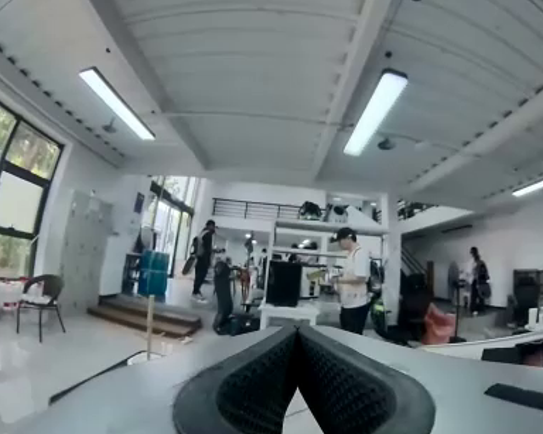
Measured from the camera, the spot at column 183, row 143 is 2.79 meters away.
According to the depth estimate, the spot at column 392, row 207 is 3.45 meters from the camera.
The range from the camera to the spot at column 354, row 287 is 2.32 meters.
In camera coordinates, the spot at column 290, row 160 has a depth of 3.38 meters.
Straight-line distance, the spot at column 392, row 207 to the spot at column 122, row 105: 4.10 meters.
